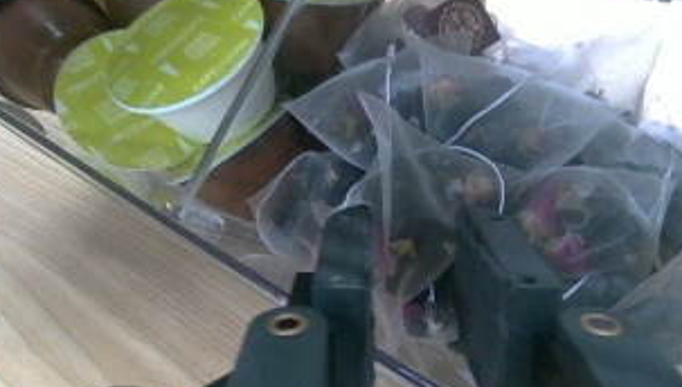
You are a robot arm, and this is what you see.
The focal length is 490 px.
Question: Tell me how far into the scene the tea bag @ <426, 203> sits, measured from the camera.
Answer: 0.11 m

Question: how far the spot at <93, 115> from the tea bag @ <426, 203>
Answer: 0.12 m

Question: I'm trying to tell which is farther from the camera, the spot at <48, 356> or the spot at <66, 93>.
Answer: the spot at <48, 356>

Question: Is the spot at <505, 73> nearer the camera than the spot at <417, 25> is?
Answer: yes

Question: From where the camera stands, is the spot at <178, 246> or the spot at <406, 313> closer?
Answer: the spot at <406, 313>

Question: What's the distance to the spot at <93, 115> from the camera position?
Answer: 0.16 m

